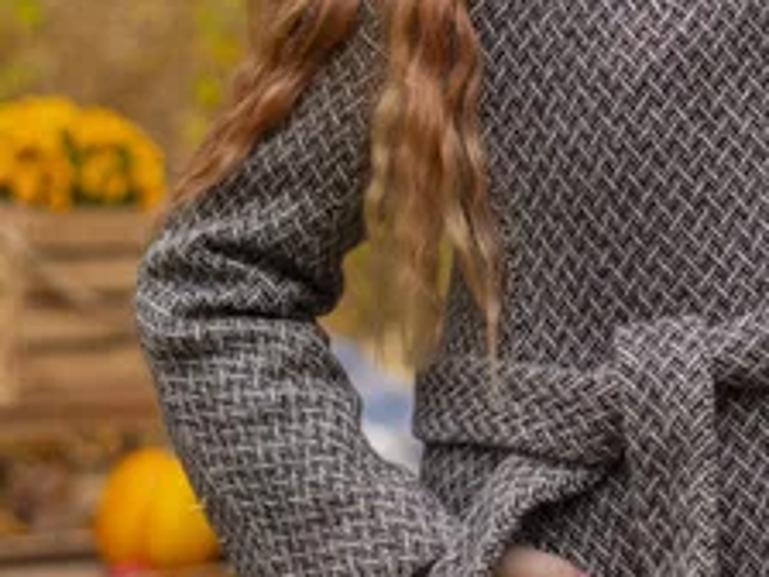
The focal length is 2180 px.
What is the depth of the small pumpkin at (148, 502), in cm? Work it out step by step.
Edges: (154, 446), (154, 573)
Real size ≈ 21.8 cm
Apparent size = 573 - 446 = 127 px
Depth = focal length · real size / apparent size = 2180 · 21.8 / 127 = 374.2 cm
